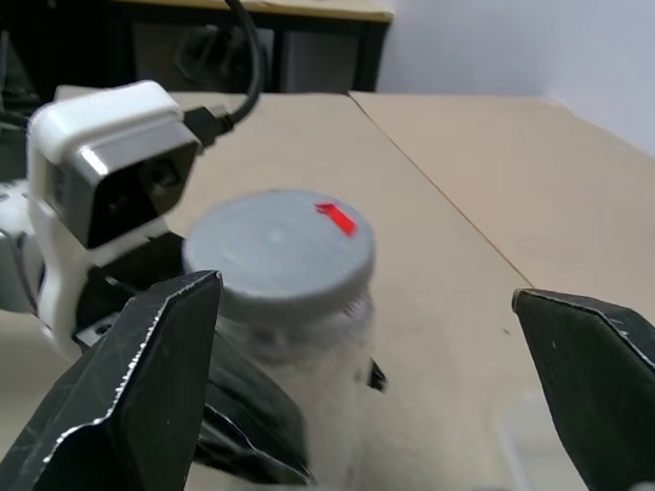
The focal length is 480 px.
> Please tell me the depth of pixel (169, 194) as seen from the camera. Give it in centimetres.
17 centimetres or so.
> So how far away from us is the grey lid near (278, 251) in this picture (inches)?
5 inches, roughly.
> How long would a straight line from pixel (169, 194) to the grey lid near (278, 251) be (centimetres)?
The distance is about 6 centimetres.
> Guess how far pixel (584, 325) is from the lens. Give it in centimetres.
8 centimetres from the camera.
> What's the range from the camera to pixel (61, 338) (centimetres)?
About 17 centimetres.
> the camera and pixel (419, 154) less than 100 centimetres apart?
yes
